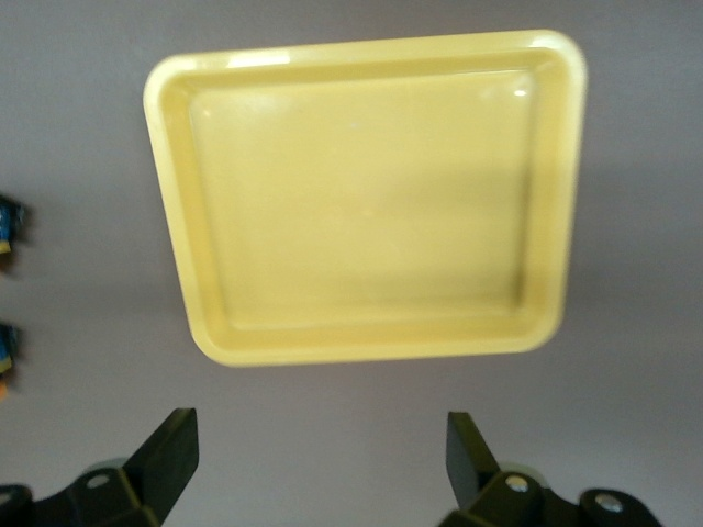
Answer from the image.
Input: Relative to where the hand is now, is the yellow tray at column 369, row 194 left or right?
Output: Hmm, right.
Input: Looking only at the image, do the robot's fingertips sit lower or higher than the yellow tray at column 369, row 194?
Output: The robot's fingertips are lower in the image.
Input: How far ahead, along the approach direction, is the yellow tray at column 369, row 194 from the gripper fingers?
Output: About 0.220 metres, forward only.
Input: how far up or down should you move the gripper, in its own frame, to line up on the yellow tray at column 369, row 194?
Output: Target offset 0.096 metres up.
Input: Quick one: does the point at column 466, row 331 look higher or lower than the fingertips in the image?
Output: In the image, the point at column 466, row 331 appears higher than the fingertips.
